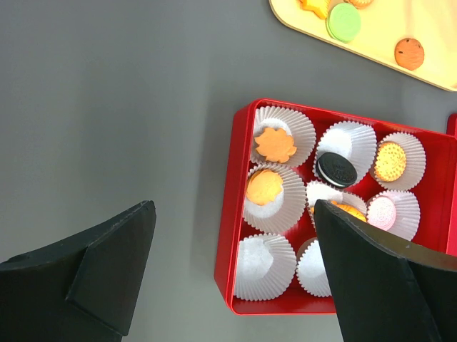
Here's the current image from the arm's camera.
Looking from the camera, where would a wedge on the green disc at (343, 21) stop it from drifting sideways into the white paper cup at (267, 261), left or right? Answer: left
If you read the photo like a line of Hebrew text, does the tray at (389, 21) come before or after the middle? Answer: before
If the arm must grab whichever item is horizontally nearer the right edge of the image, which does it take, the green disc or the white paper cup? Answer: the green disc
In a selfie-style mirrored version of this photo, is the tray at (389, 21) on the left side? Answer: yes
